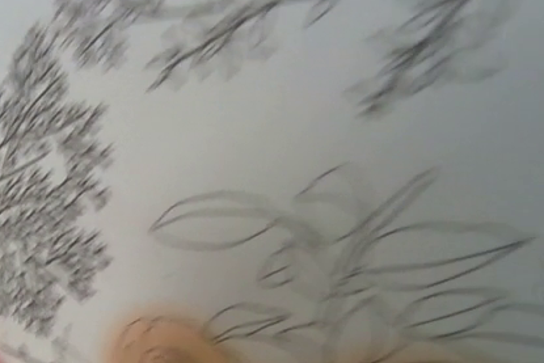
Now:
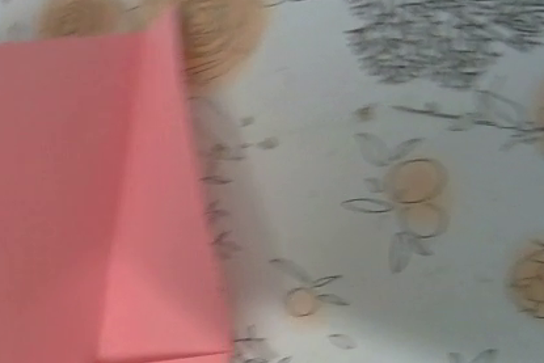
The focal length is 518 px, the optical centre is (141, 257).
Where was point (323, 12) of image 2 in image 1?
out of view
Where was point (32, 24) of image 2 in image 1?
out of view
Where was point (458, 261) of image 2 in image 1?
out of view
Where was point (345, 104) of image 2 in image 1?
out of view
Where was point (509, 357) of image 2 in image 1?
out of view
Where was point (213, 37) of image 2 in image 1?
out of view
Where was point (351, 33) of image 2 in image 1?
out of view
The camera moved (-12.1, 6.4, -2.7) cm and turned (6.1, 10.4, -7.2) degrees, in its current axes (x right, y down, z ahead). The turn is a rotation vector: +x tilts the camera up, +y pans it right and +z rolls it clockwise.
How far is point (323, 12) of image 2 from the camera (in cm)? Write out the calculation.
In image 1: out of view, so can't triangulate
Estimated depth ≈ 13.9 cm
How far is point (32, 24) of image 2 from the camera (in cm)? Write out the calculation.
In image 1: out of view, so can't triangulate
Estimated depth ≈ 17.8 cm
